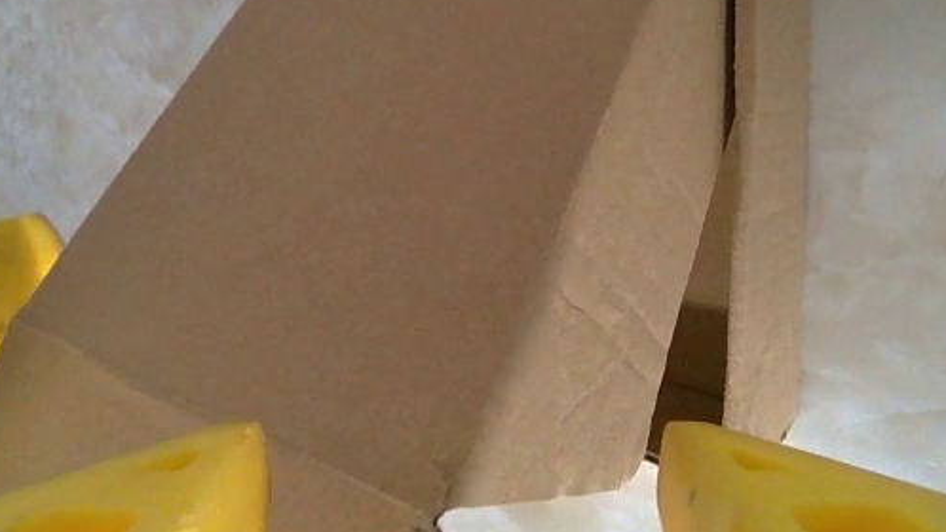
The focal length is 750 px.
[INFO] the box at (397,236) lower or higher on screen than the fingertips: higher
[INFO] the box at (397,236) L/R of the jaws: left
